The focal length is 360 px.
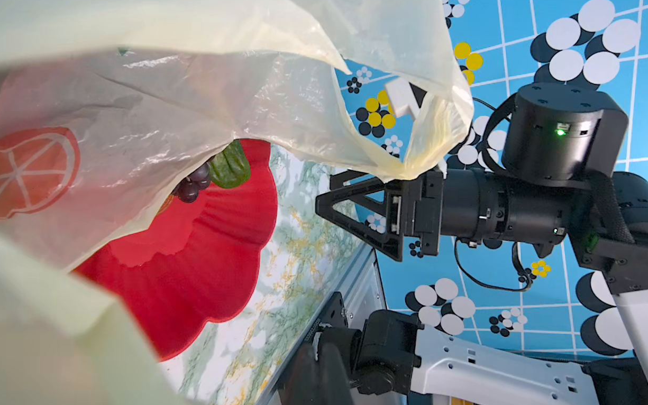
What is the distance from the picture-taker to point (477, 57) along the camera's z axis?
0.620m

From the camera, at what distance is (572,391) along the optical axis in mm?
409

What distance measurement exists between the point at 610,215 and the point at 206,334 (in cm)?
35.4

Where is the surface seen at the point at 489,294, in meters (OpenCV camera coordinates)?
(0.335, 0.169, 0.757)

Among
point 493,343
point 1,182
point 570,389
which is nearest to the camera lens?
point 1,182

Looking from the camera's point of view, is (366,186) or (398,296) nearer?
(366,186)

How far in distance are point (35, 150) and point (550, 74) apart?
2.277 feet

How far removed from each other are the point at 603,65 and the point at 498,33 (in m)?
0.165

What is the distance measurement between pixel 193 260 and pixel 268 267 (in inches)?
5.48

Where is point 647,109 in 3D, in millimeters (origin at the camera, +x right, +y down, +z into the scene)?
(507, -139, 559)

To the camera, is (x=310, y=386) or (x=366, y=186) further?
(x=366, y=186)

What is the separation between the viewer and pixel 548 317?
2.389 feet

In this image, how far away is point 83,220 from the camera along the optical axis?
0.179 meters

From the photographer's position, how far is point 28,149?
0.167 meters

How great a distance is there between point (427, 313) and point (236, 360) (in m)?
0.534

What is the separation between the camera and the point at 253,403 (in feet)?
1.383

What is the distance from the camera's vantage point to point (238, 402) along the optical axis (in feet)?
1.311

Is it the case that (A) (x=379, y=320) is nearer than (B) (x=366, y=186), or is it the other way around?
(B) (x=366, y=186)

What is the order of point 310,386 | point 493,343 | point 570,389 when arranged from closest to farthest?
point 310,386 → point 570,389 → point 493,343

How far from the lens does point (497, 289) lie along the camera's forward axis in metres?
0.746

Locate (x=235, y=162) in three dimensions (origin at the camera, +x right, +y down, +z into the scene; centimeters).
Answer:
(-8.6, -3.9, 34.4)

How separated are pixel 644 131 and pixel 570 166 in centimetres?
45.5

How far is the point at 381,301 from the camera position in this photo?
32.84 inches
